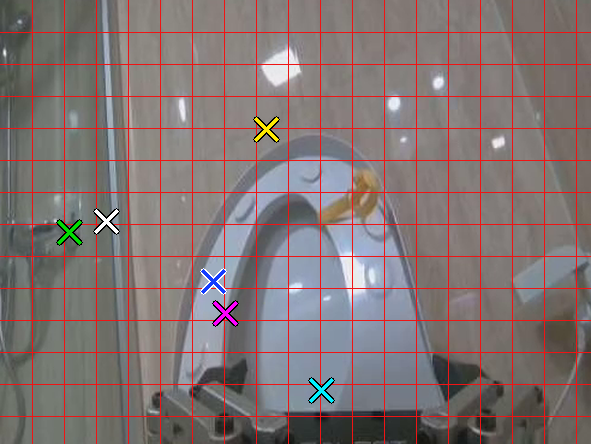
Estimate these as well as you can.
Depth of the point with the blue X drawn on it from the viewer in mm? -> It's about 663 millimetres away.
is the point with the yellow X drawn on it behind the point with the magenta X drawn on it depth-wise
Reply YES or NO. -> YES
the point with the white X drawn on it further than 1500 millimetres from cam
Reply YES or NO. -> NO
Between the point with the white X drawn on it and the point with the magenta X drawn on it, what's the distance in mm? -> Straight line: 685 millimetres.
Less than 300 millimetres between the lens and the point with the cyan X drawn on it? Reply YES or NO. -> NO
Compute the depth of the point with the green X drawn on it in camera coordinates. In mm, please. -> Roughly 1145 millimetres.
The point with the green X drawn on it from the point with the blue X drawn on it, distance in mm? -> Around 693 millimetres.
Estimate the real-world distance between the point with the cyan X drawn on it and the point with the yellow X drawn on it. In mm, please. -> Estimated: 628 millimetres.
